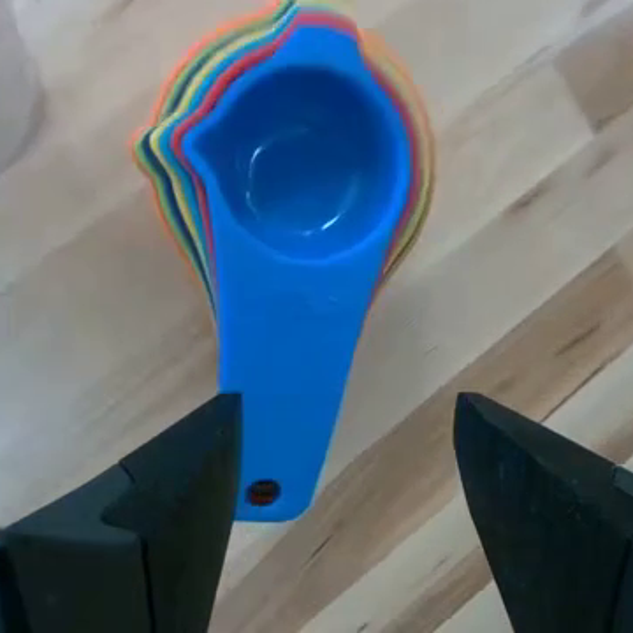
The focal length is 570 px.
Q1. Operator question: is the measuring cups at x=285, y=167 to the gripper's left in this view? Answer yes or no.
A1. Yes

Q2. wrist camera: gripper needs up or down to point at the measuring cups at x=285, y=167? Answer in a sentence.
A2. The gripper should go up.

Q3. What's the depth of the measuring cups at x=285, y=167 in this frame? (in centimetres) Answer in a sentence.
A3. It's roughly 15.3 cm from the lens.

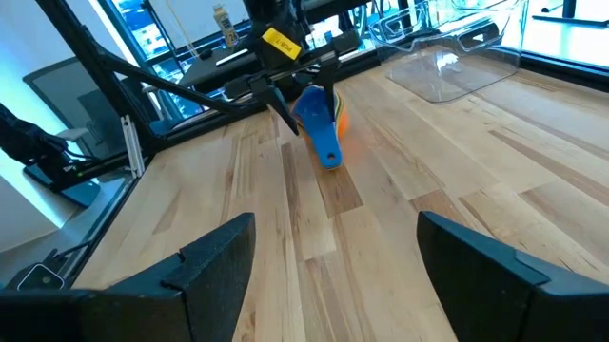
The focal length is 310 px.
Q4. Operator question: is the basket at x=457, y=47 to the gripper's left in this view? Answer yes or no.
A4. No

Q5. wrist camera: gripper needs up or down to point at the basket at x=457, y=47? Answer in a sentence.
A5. The gripper should go up.

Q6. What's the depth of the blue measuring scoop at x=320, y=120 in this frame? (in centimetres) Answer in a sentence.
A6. It's roughly 40.9 cm from the lens.

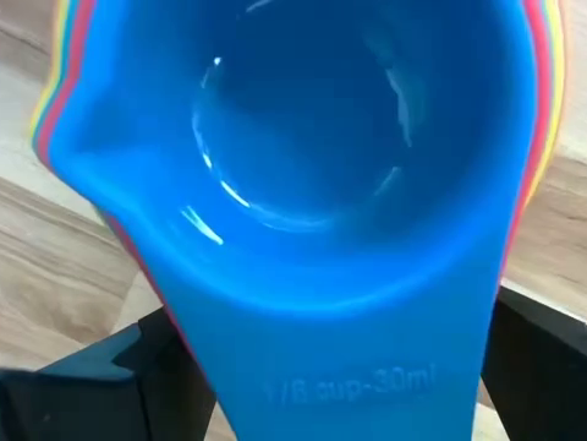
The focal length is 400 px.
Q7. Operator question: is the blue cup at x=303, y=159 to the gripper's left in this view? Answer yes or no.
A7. Yes

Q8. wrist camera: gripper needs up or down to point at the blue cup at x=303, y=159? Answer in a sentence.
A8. The gripper should go up.

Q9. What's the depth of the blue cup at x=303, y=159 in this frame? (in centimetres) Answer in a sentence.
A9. It's roughly 10.9 cm from the lens.

